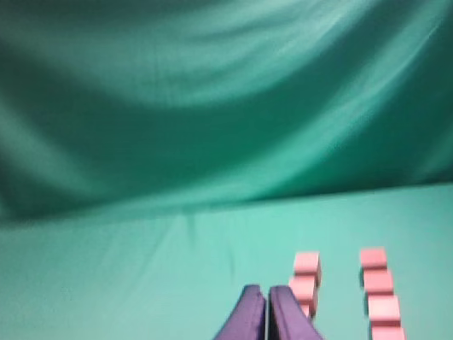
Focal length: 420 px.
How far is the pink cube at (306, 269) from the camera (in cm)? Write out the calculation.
Actual size ≈ 3.4 cm
Edge pixels: (293, 269), (321, 269)
Apparent size = 321 - 293 = 28 px
Distance = focal length * actual size / apparent size = 420 * 3.4 / 28 = 51.0 cm
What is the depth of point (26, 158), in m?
0.822
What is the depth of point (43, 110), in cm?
77.5
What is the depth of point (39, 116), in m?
0.782
